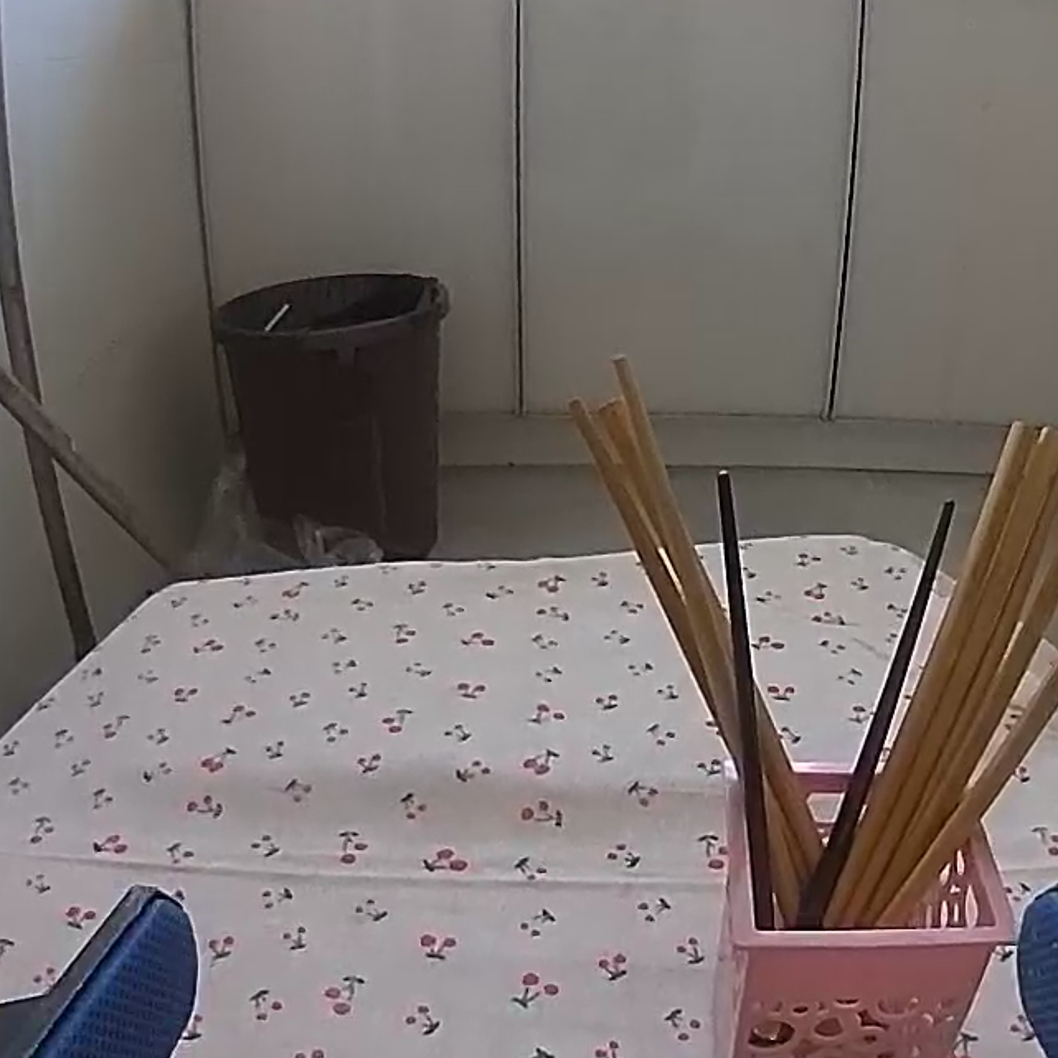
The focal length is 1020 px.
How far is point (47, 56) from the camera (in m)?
0.711
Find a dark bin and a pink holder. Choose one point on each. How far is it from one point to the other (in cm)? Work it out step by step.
Dark bin: pixel (340, 410), depth ≈ 98.3 cm
Pink holder: pixel (857, 1006), depth ≈ 26.2 cm
Difference across the image ≈ 46.3 cm
Depth difference = 98.3 − 26.2 = 72.1 cm
Straight-line distance = √(difference across the image² + depth difference²) = √(46.3² + 72.1²) = 85.7 cm
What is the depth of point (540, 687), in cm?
49.8
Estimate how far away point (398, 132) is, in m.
1.087
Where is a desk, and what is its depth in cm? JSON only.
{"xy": [314, 796], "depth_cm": 43.3}
